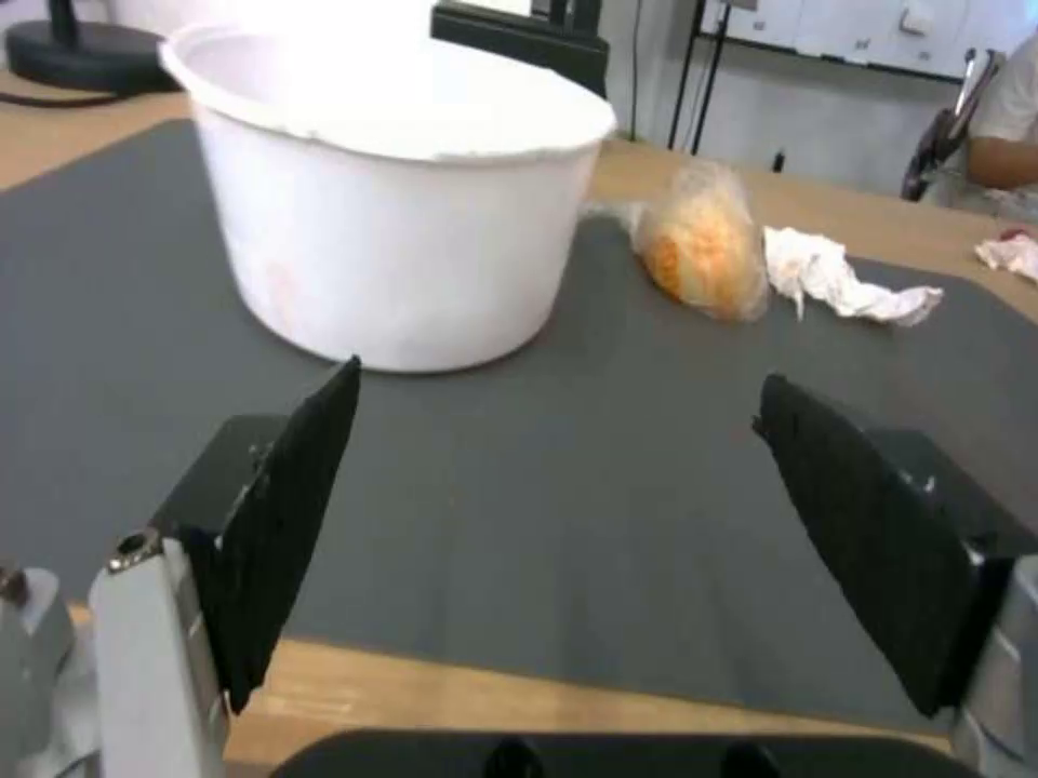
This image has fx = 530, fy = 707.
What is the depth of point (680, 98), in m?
2.59
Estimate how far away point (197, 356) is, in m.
0.23
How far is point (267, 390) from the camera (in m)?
0.23
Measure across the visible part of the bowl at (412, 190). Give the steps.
Real size ≈ 17.4 cm
Opposite edges: (216, 206), (591, 176)
Size in the image = √((591 - 216)² + (206 - 176)²) = 376 px
